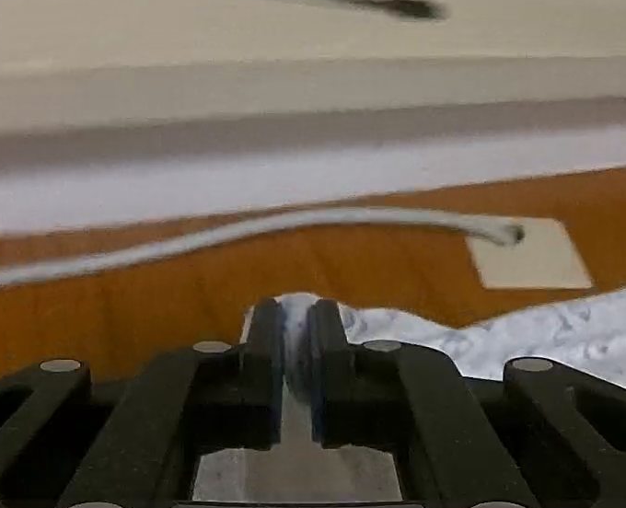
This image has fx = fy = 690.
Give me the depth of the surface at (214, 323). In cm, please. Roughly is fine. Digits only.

30

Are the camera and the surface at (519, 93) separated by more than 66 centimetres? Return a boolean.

False

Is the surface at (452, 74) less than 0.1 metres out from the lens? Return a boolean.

False

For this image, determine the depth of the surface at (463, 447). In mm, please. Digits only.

78

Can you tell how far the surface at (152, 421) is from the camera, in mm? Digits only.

82

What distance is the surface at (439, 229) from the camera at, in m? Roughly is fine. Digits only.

0.37

